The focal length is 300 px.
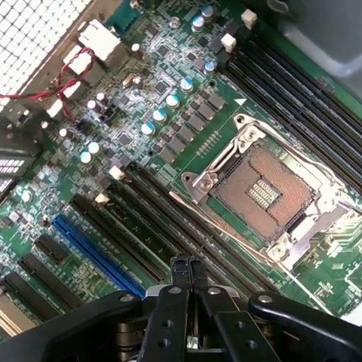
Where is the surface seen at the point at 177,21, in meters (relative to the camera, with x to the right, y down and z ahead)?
(-0.003, -0.115, 0.214)

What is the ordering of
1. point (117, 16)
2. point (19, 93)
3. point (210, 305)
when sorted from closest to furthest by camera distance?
point (210, 305) < point (19, 93) < point (117, 16)

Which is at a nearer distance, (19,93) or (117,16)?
(19,93)

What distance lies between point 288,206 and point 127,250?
0.390 feet

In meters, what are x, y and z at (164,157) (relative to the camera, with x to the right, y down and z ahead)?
(-0.012, -0.016, 0.210)

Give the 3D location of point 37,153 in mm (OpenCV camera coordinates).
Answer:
(-108, -21, 217)

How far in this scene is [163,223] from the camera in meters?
0.217

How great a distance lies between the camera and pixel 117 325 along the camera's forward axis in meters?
0.095

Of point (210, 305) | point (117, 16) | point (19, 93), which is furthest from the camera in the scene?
point (117, 16)

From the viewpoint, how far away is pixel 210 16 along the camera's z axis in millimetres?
206

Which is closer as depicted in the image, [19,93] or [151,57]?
[19,93]

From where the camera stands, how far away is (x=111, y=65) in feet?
0.667

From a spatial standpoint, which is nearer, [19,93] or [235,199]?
[19,93]

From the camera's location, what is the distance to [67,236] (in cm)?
21.2

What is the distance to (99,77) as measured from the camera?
213 mm

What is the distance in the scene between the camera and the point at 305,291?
0.215 m

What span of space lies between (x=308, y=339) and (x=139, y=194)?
146 millimetres

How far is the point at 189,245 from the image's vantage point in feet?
0.712

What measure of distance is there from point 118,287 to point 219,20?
0.687ft

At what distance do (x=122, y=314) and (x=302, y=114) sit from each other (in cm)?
17.8

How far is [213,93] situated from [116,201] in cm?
10.4

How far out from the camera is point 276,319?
0.317 ft

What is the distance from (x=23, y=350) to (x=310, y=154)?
0.202 m
